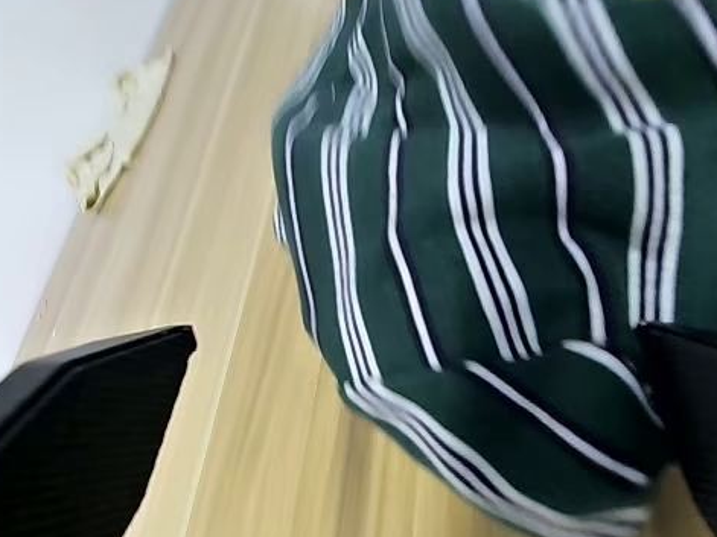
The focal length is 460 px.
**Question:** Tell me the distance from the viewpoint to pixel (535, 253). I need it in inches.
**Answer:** Somewhere near 4.4 in.

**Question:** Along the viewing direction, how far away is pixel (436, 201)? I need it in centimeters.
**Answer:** I'd say 12.5 cm.

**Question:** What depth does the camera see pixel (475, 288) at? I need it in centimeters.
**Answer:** Somewhere near 11.4 cm.

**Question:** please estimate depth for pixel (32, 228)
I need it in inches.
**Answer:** Estimated at 25.8 in.

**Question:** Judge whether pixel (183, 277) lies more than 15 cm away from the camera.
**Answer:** Yes.

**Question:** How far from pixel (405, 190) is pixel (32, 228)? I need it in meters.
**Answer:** 0.686 m

